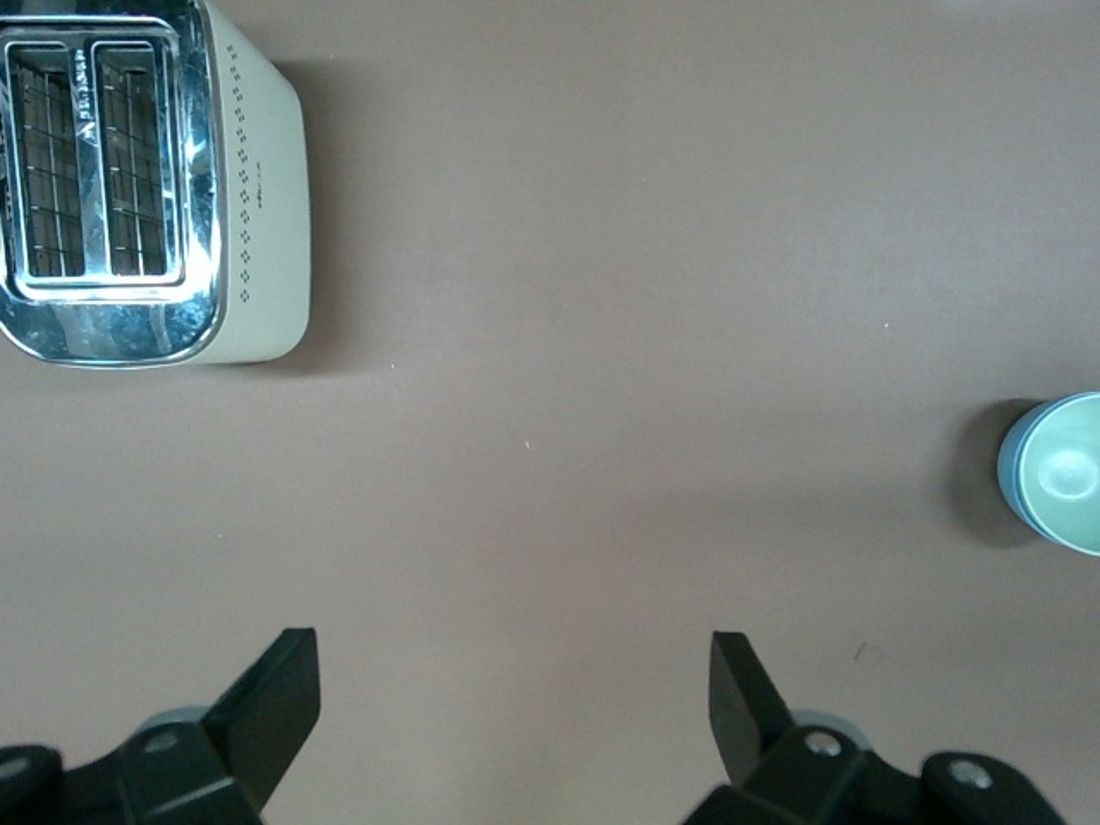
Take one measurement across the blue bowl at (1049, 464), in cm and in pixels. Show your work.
Actual size: about 11.7 cm
Opposite edges: (1048, 403), (1048, 538)
Size in the image = 538 - 403 = 135 px
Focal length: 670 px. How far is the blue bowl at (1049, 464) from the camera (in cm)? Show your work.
Depth = focal length * actual size / size in the image = 670 * 11.7 / 135 = 58.1 cm
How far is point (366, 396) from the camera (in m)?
0.603
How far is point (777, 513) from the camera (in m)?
0.615
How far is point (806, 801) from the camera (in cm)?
9.2
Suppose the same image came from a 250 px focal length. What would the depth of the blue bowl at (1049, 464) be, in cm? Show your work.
Depth = focal length * actual size / size in the image = 250 * 11.7 / 135 = 21.7 cm
